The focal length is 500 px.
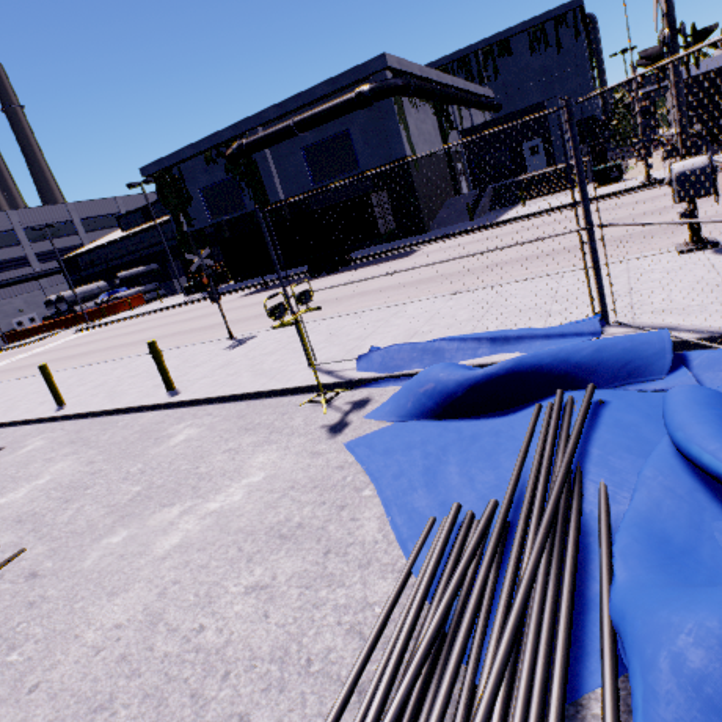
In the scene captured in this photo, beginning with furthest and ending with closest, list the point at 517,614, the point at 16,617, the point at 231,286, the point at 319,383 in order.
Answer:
the point at 231,286 > the point at 319,383 > the point at 16,617 > the point at 517,614

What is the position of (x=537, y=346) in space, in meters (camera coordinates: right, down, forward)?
(2.51, -0.22, 7.09)

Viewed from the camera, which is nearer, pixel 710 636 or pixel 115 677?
pixel 710 636

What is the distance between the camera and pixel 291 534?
4830 millimetres

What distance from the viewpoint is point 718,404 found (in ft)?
12.7

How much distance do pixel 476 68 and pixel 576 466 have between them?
60.3m

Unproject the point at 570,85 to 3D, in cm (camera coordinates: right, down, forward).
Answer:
(2174, -2861, 5114)

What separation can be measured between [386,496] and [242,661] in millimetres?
1845

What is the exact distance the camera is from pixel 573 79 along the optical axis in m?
50.8

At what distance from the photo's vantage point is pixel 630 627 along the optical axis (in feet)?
7.94

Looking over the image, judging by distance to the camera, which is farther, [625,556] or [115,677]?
[115,677]

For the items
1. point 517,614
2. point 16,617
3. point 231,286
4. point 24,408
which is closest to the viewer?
point 517,614

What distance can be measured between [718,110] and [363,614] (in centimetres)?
3233

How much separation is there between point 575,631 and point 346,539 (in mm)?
2083

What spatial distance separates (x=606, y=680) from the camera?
2.49 metres

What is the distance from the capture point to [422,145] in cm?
3529

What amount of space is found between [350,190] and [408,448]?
31.4m

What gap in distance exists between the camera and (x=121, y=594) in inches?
187

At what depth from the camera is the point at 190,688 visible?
346 cm

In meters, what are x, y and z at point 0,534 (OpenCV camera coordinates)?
(-4.86, 2.33, 6.91)

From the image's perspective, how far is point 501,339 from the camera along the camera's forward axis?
7499mm

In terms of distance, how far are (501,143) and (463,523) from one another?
43.4m

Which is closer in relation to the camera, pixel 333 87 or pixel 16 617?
pixel 16 617
